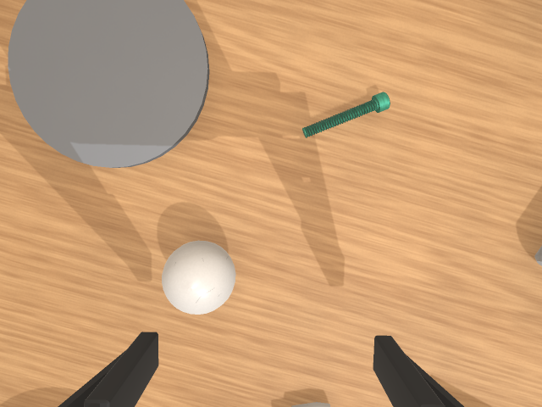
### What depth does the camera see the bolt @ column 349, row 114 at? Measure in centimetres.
Roughly 13.3 centimetres from the viewpoint.

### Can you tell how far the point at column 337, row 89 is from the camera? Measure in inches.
Close to 5.4 inches.

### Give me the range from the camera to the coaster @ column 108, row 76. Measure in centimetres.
13.4 centimetres from the camera.

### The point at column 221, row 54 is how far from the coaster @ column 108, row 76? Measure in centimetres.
Just about 5.0 centimetres.

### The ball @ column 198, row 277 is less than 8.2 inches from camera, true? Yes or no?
yes

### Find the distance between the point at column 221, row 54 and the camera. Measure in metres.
It's about 0.137 metres away.

